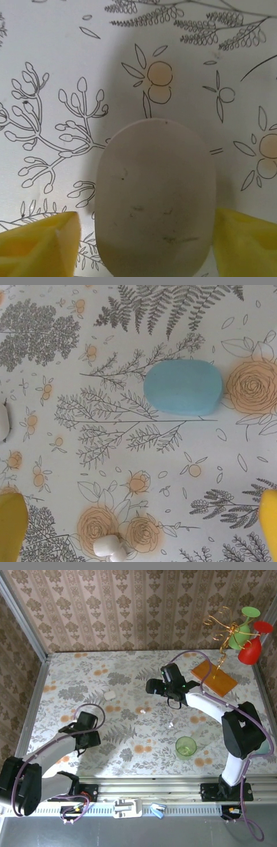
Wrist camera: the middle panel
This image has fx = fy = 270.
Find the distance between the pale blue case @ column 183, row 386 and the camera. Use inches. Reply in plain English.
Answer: The pale blue case @ column 183, row 386 appears at a camera distance of 7.5 in.
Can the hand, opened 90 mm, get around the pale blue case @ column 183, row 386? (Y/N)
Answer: Y
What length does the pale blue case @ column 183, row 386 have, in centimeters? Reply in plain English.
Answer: Measured end to end, the pale blue case @ column 183, row 386 is approximately 5.9 cm.
